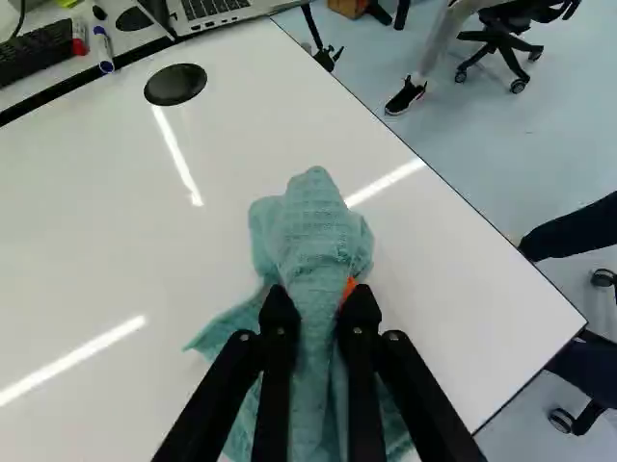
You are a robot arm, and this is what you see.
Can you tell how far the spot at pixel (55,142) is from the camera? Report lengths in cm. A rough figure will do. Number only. 29
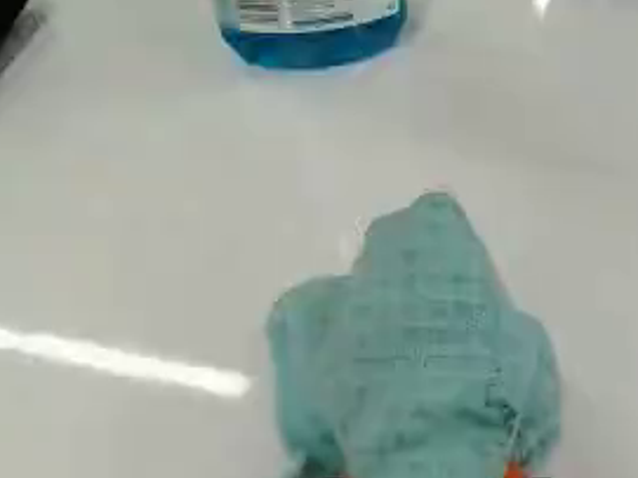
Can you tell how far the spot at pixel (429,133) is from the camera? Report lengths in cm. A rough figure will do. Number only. 32
